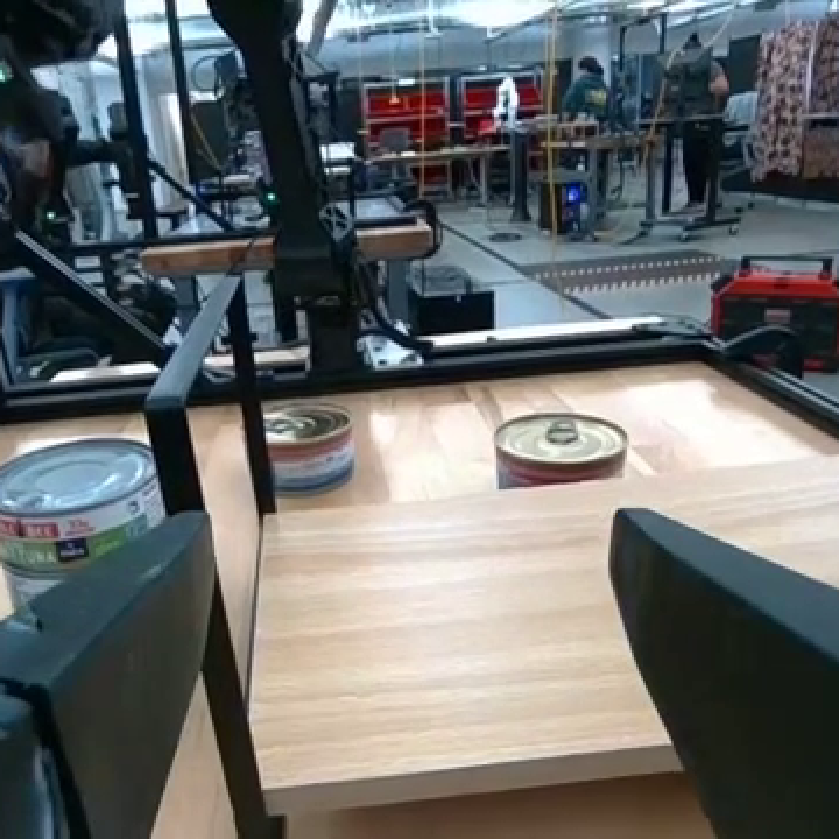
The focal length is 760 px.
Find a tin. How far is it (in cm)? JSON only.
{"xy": [553, 446], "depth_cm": 48.9}
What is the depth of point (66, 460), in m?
0.388
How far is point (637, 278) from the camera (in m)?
3.676
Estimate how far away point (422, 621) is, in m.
0.312
